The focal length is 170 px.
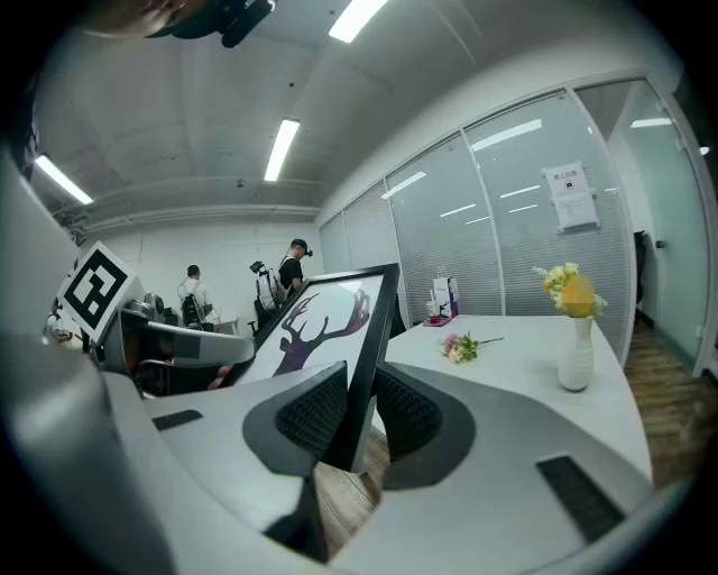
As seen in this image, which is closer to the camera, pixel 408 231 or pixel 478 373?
pixel 478 373

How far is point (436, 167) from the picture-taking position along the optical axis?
1444 mm

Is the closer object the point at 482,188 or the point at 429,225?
the point at 482,188

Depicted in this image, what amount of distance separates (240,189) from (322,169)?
1.862 metres

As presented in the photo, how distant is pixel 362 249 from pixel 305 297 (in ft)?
8.295

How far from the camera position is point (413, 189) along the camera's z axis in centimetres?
173.2

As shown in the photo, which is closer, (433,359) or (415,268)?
(433,359)

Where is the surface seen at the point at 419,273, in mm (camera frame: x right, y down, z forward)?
(636, -109, 1881)

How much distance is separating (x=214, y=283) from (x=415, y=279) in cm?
377.1

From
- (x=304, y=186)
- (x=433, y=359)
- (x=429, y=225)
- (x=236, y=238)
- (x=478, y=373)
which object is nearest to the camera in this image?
(x=478, y=373)

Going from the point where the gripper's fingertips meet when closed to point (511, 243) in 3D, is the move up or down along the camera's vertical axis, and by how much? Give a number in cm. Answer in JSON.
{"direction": "up", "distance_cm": 36.7}

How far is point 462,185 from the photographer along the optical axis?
1.291 m

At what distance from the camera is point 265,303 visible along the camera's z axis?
1688 millimetres

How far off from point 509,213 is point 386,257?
151.0cm

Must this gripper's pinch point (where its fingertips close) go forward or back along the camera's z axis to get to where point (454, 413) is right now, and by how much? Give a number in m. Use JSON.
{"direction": "back", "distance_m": 0.056}

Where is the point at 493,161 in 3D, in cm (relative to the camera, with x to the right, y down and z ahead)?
(107.7, -101.3, 101.7)

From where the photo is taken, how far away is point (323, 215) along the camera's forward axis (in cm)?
363.7

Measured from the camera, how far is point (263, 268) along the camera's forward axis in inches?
64.07

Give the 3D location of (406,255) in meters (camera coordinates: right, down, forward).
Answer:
(0.519, -0.330, 1.983)

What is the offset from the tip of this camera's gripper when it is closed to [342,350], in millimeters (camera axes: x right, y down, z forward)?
(-10, 1, 22)

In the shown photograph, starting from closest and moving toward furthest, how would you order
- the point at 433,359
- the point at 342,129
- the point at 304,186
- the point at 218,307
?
1. the point at 433,359
2. the point at 342,129
3. the point at 218,307
4. the point at 304,186

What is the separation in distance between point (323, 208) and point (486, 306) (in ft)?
11.669

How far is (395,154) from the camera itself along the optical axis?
1.819 metres

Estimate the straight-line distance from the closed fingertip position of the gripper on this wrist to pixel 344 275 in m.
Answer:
0.118

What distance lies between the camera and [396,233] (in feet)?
6.731

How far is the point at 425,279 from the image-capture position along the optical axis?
182.0 cm

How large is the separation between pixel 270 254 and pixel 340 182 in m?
2.156
